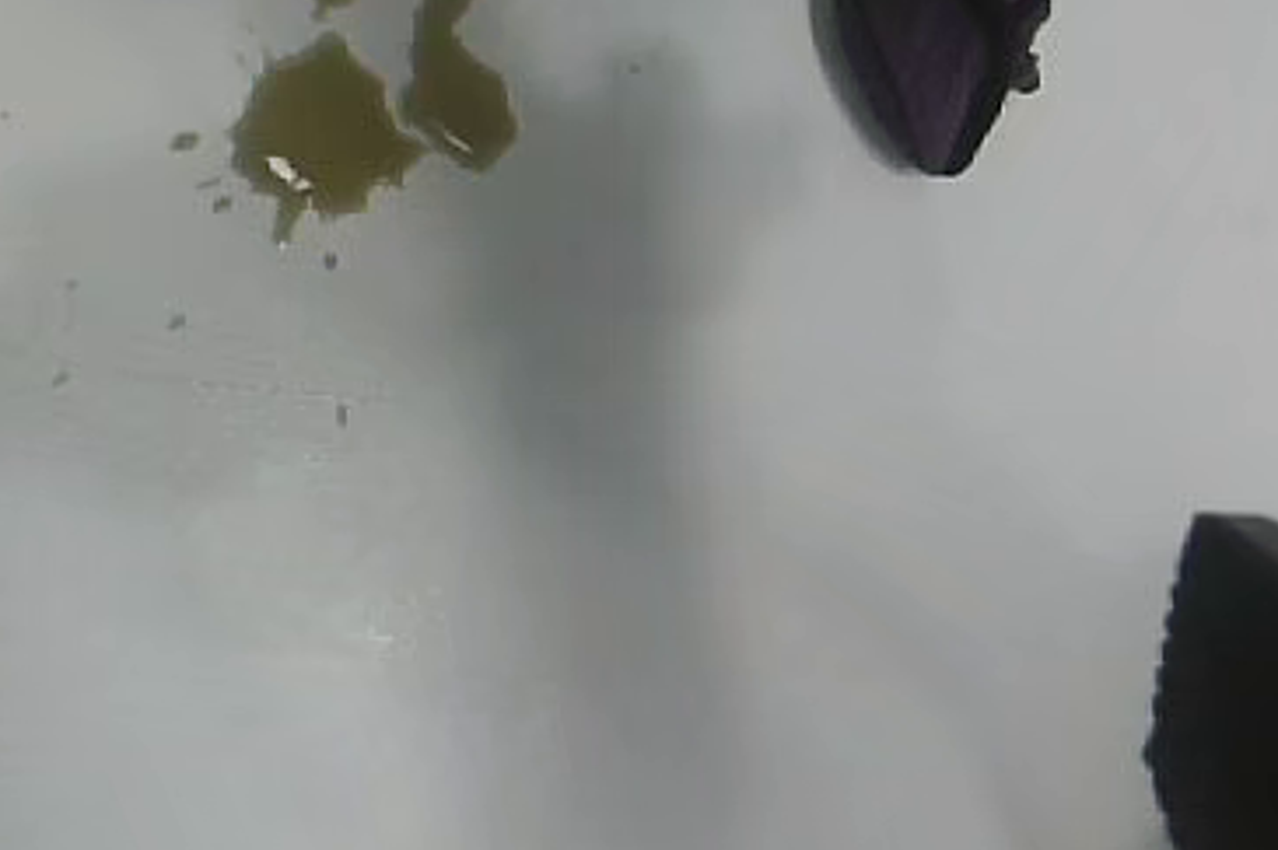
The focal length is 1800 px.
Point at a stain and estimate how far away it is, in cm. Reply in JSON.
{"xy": [320, 145], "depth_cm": 35.2}
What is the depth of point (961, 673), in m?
0.452
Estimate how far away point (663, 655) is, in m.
0.399
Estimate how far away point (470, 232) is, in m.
0.370
